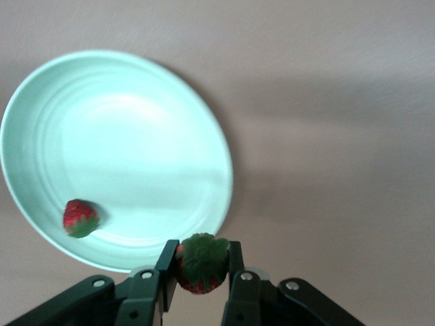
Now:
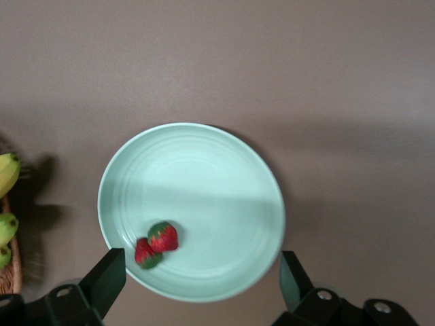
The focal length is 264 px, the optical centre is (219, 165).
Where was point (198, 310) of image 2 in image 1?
hidden
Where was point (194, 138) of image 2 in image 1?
[116, 74]
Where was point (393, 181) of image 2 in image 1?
[367, 126]
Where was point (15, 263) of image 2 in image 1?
out of view
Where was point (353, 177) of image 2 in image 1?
[319, 122]
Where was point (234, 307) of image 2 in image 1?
hidden
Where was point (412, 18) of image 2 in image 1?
out of view
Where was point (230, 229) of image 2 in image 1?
[173, 190]
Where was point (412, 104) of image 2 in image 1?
[395, 22]
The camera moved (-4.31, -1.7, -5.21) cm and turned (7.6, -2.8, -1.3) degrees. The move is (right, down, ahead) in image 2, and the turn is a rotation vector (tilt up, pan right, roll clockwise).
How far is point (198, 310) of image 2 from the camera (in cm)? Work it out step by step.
In image 1: hidden, so can't triangulate
Depth by eye ≈ 32.7 cm
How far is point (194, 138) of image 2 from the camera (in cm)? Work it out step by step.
In image 1: (116, 74)
Lens distortion: small
Corrected for the turn = (116, 74) rotated by (-7.6, 2.8, 1.3) degrees = (136, 111)
Disparity in x = 136 - 194 = -58 px
Pixels from centre = 136 - 219 = -83 px
Depth = (focal length * move right - pixels from centre * move ahead) / disparity = (264 * (-4.31) - (-83) * (-5.21)) / (-58) = (-1137.84 - 432.43) / (-58) = -1570.27 / (-58) = 27.1 cm
